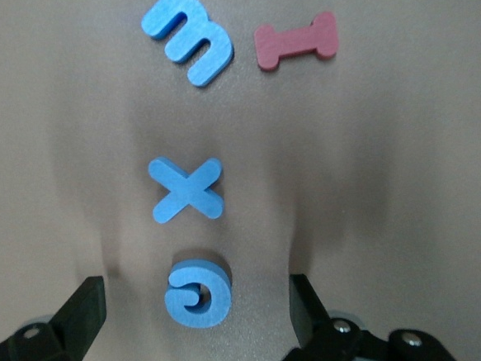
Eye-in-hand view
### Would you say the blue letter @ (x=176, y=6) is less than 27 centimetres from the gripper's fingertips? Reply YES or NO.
YES

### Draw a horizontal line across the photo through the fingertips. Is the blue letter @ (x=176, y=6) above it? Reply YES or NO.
YES

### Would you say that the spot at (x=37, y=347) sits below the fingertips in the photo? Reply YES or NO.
YES

